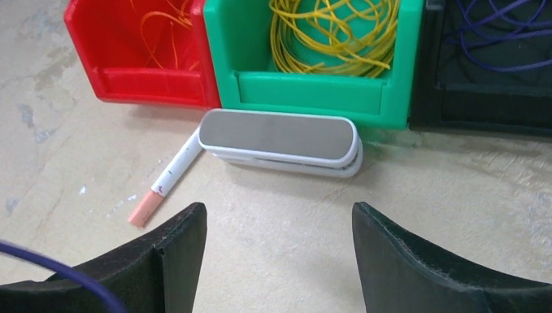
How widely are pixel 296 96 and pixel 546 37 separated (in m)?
0.153

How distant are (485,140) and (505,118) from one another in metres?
0.036

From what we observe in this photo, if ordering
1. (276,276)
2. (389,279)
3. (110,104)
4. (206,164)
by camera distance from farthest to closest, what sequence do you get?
(110,104) → (206,164) → (276,276) → (389,279)

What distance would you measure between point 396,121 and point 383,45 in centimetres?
6.7

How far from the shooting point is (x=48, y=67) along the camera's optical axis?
378 mm

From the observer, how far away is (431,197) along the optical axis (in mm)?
210

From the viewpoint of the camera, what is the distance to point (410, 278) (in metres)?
0.080

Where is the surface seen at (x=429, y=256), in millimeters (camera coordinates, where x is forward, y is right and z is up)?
(86, 38, -25)

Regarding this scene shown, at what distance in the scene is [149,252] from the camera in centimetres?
9.0

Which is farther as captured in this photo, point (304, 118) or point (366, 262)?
point (304, 118)

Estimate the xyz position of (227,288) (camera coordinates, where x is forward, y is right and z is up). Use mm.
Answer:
(234, -33, -89)

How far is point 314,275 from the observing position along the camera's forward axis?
0.714 ft

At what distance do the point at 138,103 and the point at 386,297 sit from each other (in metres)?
0.243

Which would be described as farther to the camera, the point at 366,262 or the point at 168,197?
the point at 168,197

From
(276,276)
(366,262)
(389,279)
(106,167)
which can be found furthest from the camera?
(106,167)

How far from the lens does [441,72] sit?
8.83 inches

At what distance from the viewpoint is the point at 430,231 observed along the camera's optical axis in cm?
20.4

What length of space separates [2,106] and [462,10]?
444 mm

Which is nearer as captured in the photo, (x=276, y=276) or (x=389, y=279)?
(x=389, y=279)

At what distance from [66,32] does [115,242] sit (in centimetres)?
25.1

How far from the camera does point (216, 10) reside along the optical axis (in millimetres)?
209

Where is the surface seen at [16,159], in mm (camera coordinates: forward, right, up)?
(346, -253, -3)

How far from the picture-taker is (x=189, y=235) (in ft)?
0.389
